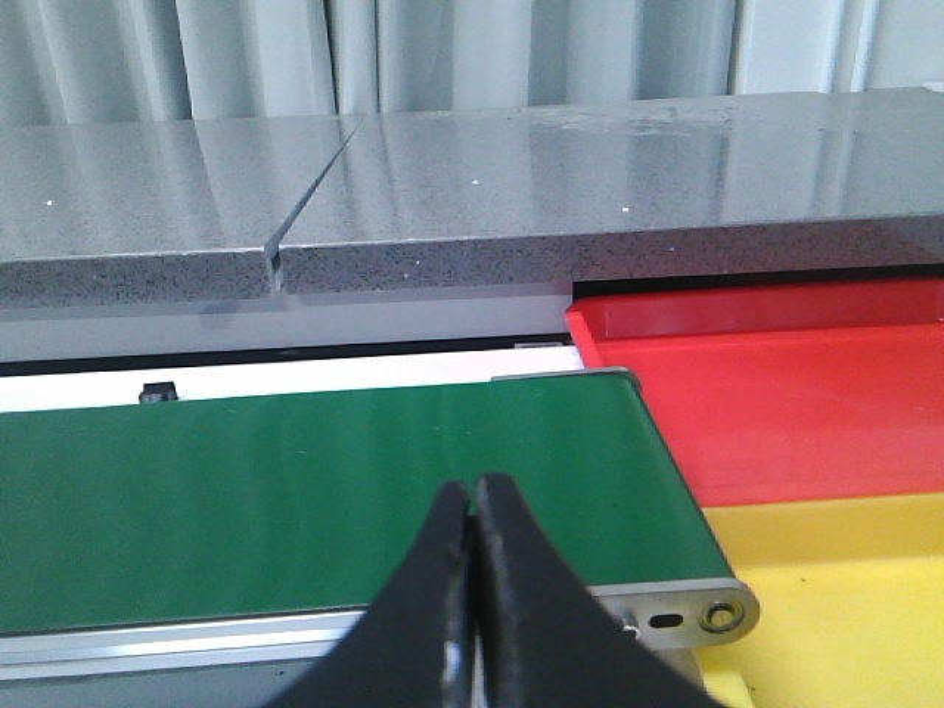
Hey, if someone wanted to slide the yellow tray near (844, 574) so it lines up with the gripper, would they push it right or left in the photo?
left

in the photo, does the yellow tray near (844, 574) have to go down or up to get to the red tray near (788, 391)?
up

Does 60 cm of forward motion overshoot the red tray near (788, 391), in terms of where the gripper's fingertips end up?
yes

